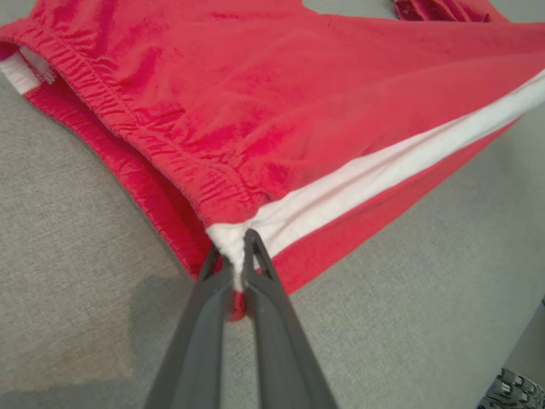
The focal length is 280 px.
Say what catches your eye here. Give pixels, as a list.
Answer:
- garment (279,113)

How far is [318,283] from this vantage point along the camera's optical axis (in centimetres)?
18.5

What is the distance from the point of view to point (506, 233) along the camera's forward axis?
304 millimetres

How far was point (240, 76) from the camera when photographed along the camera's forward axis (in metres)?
0.195

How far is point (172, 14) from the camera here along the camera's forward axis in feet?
0.651

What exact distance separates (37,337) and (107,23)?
184mm

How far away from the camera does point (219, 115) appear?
0.172m

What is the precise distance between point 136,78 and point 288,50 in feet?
0.387

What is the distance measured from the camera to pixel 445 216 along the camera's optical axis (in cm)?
26.4

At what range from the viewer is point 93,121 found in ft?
0.516

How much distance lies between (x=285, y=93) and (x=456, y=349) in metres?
0.239

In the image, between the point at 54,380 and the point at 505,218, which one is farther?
the point at 505,218

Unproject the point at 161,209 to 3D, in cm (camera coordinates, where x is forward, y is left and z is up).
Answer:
(14.8, 6.1, -0.3)

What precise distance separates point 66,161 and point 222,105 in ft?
0.324

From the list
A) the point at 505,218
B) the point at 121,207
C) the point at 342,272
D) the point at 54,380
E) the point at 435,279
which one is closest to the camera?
the point at 54,380

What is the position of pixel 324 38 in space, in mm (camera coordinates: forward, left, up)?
(240, -43, 138)

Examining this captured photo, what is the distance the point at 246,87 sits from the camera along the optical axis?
7.56 inches

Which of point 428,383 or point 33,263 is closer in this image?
point 33,263
